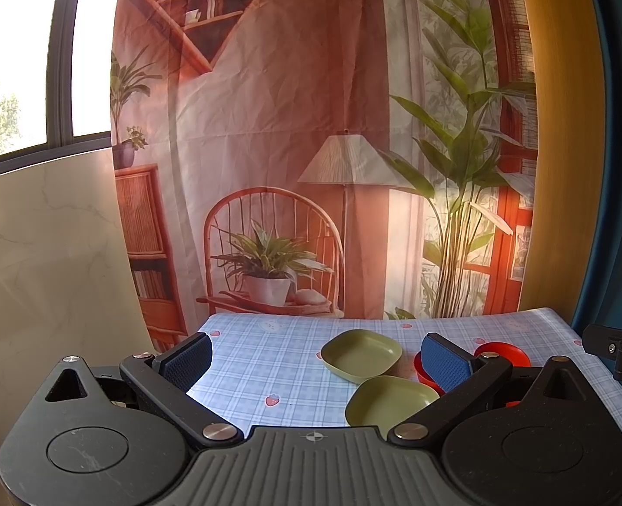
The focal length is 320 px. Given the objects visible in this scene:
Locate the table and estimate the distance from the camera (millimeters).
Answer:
[252,356], 635 millimeters

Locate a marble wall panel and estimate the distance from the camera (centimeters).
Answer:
(48, 248), 81.5 centimeters

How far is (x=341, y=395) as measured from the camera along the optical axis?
1.704ft

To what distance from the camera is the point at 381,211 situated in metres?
0.741

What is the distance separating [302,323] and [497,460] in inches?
28.26

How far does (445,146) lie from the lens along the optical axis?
0.654m

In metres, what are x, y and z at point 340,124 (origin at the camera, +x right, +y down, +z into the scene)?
(0.066, -0.288, 0.692)

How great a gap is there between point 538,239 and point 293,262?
653 mm

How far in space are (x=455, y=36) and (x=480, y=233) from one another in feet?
1.532

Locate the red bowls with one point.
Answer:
(502, 350)

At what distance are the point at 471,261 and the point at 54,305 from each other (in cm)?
129.8

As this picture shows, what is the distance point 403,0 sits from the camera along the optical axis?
1.806 ft

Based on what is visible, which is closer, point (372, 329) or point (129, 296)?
point (372, 329)

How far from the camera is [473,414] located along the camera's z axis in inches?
2.67

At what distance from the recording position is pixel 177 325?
3.368ft

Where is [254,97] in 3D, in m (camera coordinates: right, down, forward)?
(-0.135, -0.371, 0.710)

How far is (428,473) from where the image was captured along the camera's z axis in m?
0.045

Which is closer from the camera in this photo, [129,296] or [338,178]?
[338,178]

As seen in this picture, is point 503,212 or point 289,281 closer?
point 503,212

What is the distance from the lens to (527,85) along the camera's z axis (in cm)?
54.5
